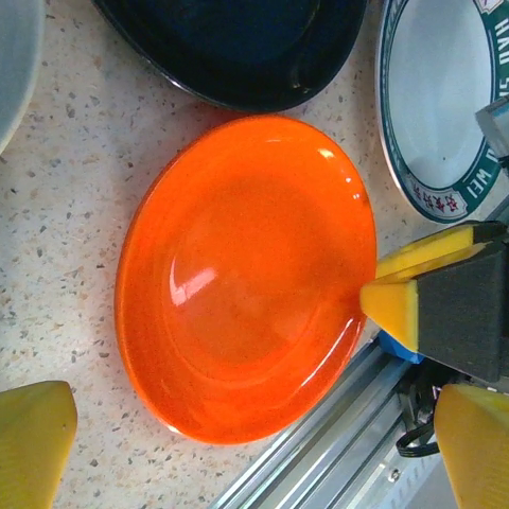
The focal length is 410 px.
In the pointing direction, the distance still to close between the jaws and the orange plate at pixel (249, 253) is 10.9 centimetres.
